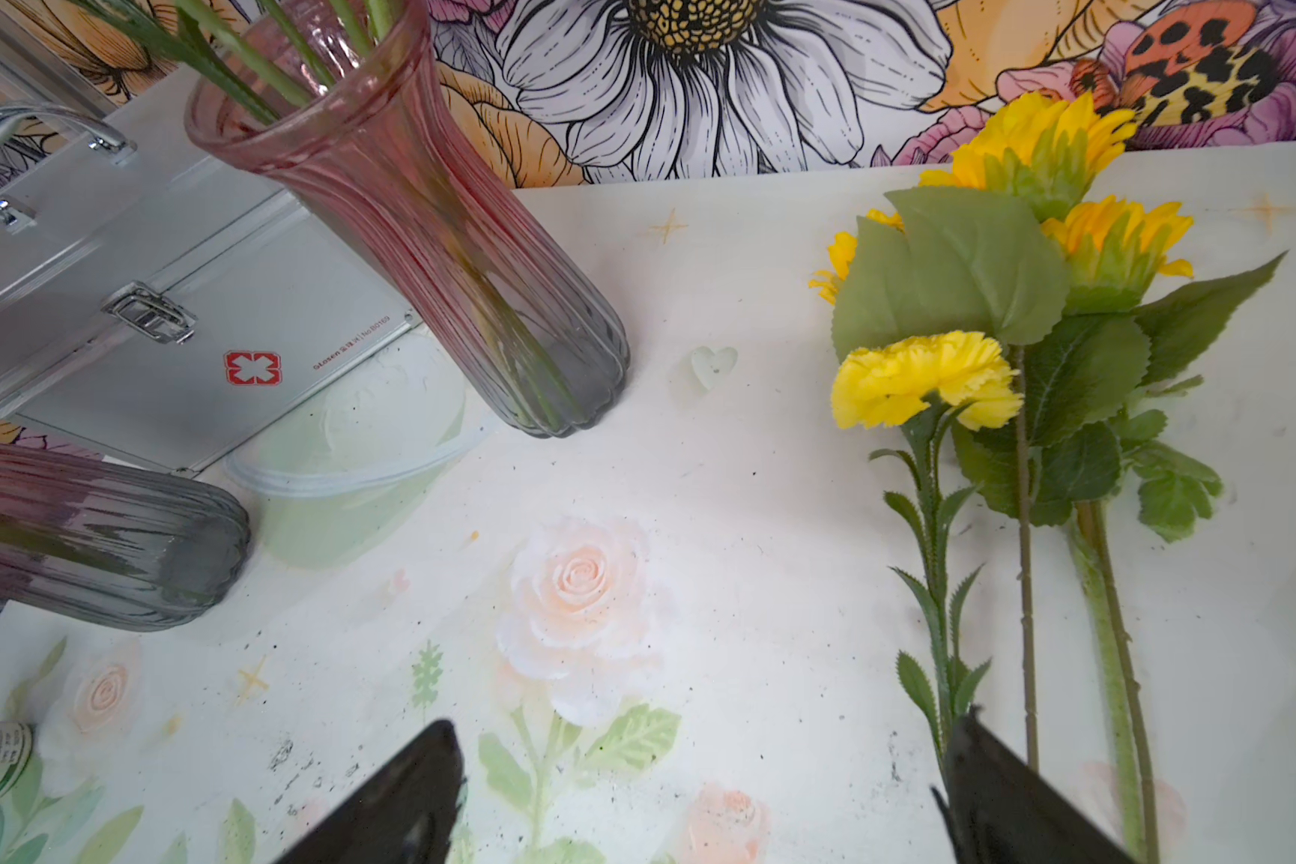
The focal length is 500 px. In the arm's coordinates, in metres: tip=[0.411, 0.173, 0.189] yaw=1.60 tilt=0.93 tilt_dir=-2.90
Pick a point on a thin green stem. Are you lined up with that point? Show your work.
Thin green stem: at (316, 64)
Spot straight below the gripper: (795, 718)
Error right in the image ≈ -0.163 m
Error up in the image ≈ 0.229 m
Image right, in the arm's axes = (cos(yaw), sin(yaw)) = (cos(1.60), sin(1.60)) = (-0.029, 1.000)
Image up, in the arm's axes = (-sin(yaw), cos(yaw)) = (-1.000, -0.029)
Move = error right × image right + error up × image up = -0.163 × (-0.029, 1.000) + 0.229 × (-1.000, -0.029) = (-0.224, -0.170) m
Goal = tip + move = (0.411, 0.173) + (-0.224, -0.170) = (0.187, 0.003) m
Distance to move = √((-0.224)² + (-0.170)²) = 0.281 m
Lined up (within 0.02 m)? 0.281 ≥ 0.02, so no
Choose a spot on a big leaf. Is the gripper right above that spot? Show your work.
Big leaf: at (1085, 364)
Spot straight below the gripper: (795, 718)
Error right in the image ≈ 0.142 m
Error up in the image ≈ 0.135 m
Image right, in the arm's axes = (cos(yaw), sin(yaw)) = (cos(1.60), sin(1.60)) = (-0.029, 1.000)
Image up, in the arm's axes = (-sin(yaw), cos(yaw)) = (-1.000, -0.029)
Move = error right × image right + error up × image up = 0.142 × (-0.029, 1.000) + 0.135 × (-1.000, -0.029) = (-0.139, 0.138) m
Goal = tip + move = (0.411, 0.173) + (-0.139, 0.138) = (0.272, 0.311) m
Distance to move = √((-0.139)² + 0.138²) = 0.196 m
Lined up (within 0.02 m)? 0.196 ≥ 0.02, so no
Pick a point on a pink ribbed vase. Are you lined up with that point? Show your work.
Pink ribbed vase: at (376, 158)
Spot straight below the gripper: (795, 718)
Error right in the image ≈ -0.125 m
Error up in the image ≈ 0.176 m
Image right, in the arm's axes = (cos(yaw), sin(yaw)) = (cos(1.60), sin(1.60)) = (-0.029, 1.000)
Image up, in the arm's axes = (-sin(yaw), cos(yaw)) = (-1.000, -0.029)
Move = error right × image right + error up × image up = -0.125 × (-0.029, 1.000) + 0.176 × (-1.000, -0.029) = (-0.172, -0.130) m
Goal = tip + move = (0.411, 0.173) + (-0.172, -0.130) = (0.239, 0.043) m
Distance to move = √((-0.172)² + (-0.130)²) = 0.216 m
Lined up (within 0.02 m)? 0.216 ≥ 0.02, so no
